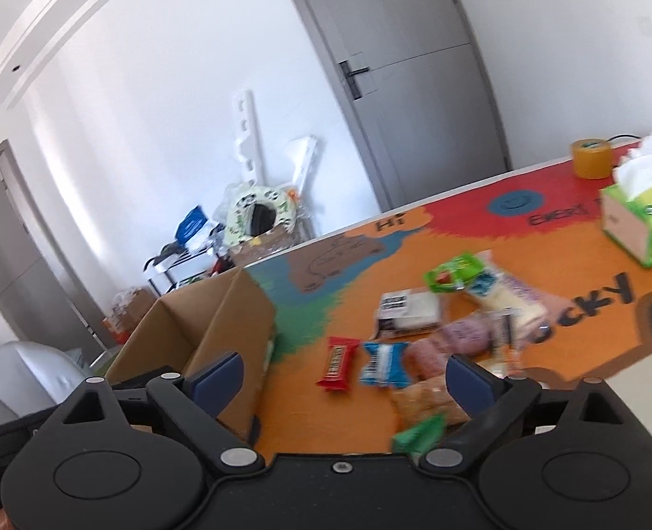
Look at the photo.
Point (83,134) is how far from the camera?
1.909 m
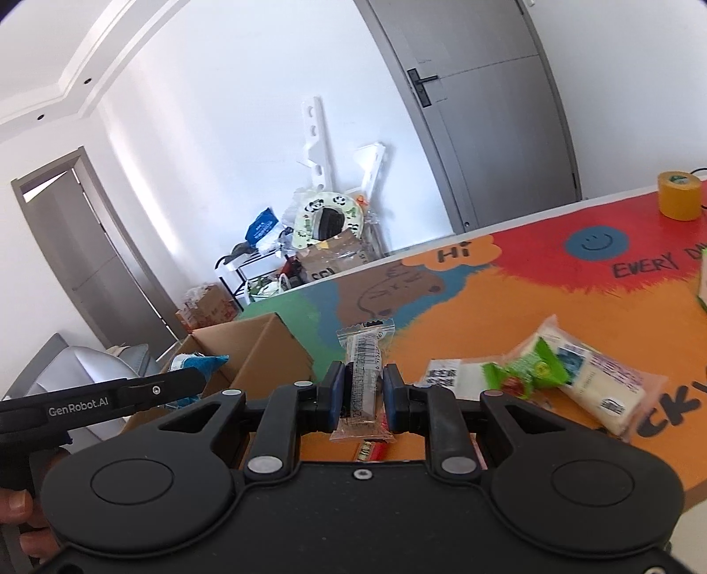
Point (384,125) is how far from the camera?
1.662 m
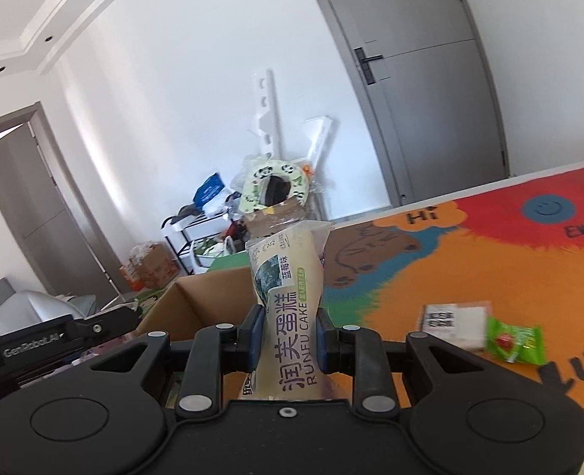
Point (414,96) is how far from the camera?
1.607 m
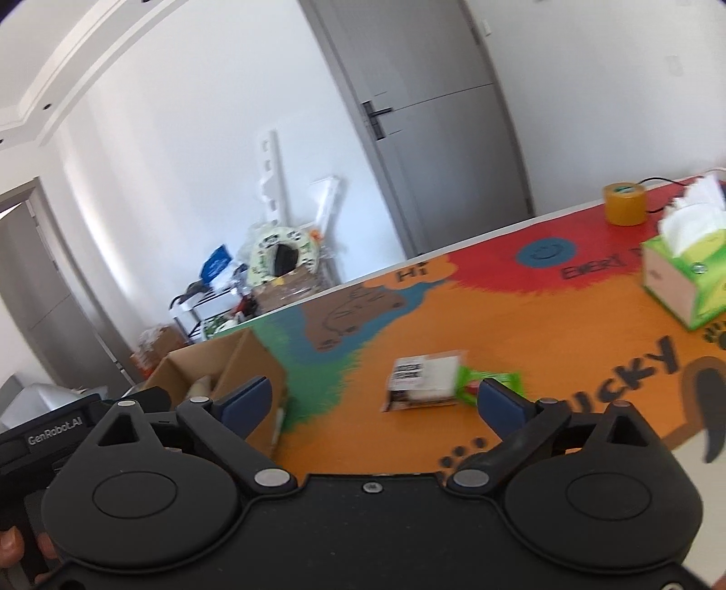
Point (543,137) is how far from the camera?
1.331 m
